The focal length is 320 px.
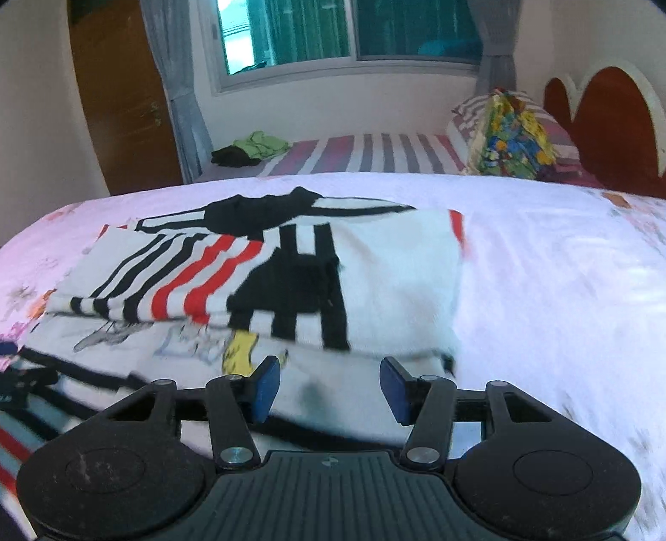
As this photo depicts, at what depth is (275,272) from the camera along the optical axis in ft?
0.889

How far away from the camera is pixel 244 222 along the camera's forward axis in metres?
0.370

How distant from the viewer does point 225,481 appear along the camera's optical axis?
0.148ft

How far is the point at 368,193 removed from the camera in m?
0.413

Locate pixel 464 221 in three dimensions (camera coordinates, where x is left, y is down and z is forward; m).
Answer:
(-0.151, -0.058, 0.339)

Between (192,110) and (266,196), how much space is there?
1708 mm

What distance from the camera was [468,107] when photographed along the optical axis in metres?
1.308

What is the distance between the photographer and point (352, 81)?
1576 mm

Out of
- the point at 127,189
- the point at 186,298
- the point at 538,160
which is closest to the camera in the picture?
the point at 186,298

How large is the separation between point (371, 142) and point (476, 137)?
60.4 centimetres

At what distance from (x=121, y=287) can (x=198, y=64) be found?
1.916 meters

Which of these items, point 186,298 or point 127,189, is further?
point 127,189

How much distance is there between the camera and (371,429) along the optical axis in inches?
6.14

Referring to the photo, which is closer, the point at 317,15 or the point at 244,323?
the point at 244,323

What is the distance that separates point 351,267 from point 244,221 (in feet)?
0.555

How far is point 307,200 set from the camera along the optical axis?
387mm

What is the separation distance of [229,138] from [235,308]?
1.901 metres

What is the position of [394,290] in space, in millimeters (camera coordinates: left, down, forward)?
(-47, 15, 243)

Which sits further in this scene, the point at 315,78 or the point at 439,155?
the point at 315,78

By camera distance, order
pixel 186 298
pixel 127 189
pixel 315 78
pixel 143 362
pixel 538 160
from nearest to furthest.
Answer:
pixel 143 362 → pixel 186 298 → pixel 538 160 → pixel 315 78 → pixel 127 189

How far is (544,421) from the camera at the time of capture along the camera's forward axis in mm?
61

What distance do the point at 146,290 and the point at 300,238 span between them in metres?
0.162

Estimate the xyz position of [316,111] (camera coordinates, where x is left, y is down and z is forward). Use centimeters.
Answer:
(9.5, -93.4, 169.4)
